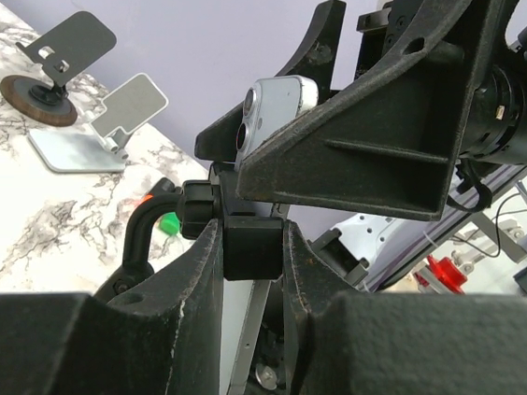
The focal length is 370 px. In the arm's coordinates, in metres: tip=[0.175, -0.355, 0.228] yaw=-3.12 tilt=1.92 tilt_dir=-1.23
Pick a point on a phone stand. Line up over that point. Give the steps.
Phone stand: pixel (79, 40)
Going straight down, the gripper lands at: (254, 229)
Offset right in the image ≈ -0.218 m
Offset up in the image ≈ 0.364 m
Image right, in the arm's axes = (cos(yaw), sin(yaw)) = (cos(-3.12), sin(-3.12)) = (-1.000, -0.022)
Image up, in the arm's axes = (-sin(yaw), cos(yaw)) = (0.022, -1.000)
Move = offset right · image right + offset up · image up = -0.218 · (-1.000, -0.022) + 0.364 · (0.022, -1.000) = (0.226, -0.359) m
Target = tip + move = (0.175, -0.355) + (0.226, -0.359) = (0.401, -0.714) m
Distance to move = √(0.226² + (-0.359)²) = 0.424 m
Lined up before moving (within 0.02 m)? 0.424 ≥ 0.02, so no
